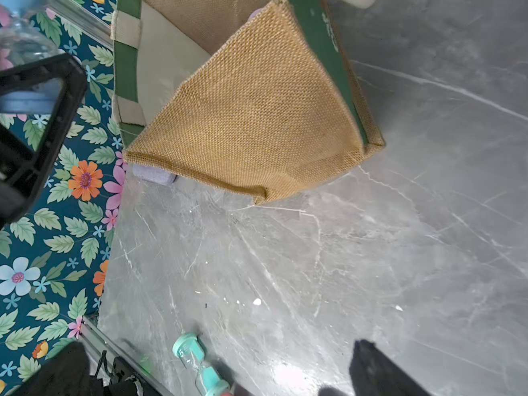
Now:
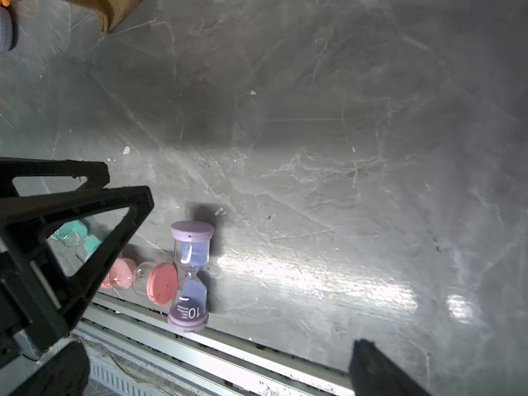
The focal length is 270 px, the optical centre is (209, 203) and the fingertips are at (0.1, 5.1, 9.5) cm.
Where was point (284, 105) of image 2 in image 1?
[434, 334]
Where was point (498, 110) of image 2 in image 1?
out of view
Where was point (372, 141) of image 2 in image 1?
out of view
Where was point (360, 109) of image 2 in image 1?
[526, 375]
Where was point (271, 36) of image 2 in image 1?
[423, 268]
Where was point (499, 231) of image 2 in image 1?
out of view
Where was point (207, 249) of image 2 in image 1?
out of view
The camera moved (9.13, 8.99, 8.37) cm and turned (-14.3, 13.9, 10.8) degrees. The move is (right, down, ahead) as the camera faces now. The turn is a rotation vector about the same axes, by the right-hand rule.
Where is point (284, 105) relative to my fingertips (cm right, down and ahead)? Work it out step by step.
Match in image 1: (434, 334)
Lens distortion: small, but non-square pixels can throw off triangulation
Depth by eye ≈ 23.9 cm
Right of the camera ≈ 6.6 cm
Down from the camera ≈ -8.1 cm
Offset = (right, down, depth) - fingertips = (6.6, -8.1, 23.9) - (0.1, 5.1, 9.5) = (6.5, -13.2, 14.4) cm
Between the fingers? no
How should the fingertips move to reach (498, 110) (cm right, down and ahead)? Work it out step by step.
Match in image 1: out of view, so can't triangulate
Depth by eye ≈ 17.1 cm
Right of the camera ≈ 18.4 cm
Down from the camera ≈ -5.5 cm
Offset = (right, down, depth) - fingertips = (18.4, -5.5, 17.1) - (0.1, 5.1, 9.5) = (18.3, -10.6, 7.6) cm
Between the fingers? no
